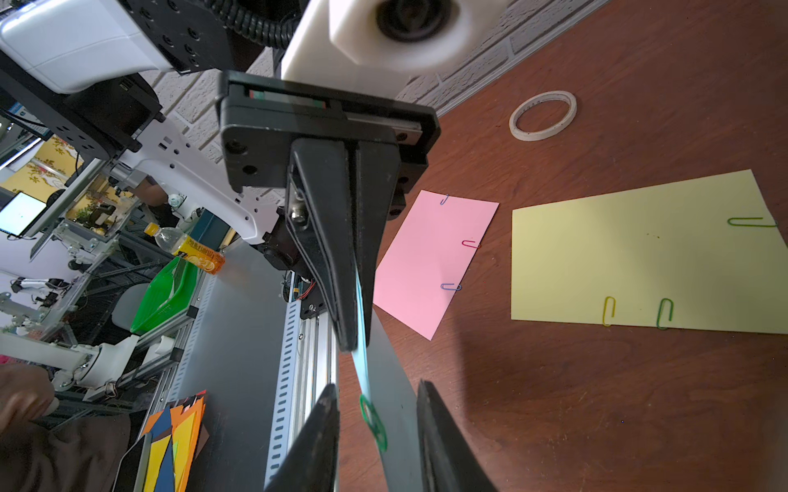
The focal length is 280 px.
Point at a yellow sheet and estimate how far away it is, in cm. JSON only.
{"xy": [644, 244], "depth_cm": 28.1}
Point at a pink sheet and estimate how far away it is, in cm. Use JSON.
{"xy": [428, 258], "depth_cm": 42.7}
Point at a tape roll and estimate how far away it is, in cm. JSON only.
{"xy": [564, 96], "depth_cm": 42.4}
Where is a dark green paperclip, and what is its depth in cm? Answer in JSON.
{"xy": [367, 408], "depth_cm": 10.7}
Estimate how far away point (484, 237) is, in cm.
39.1
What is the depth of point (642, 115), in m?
0.348
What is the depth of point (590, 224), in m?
0.320
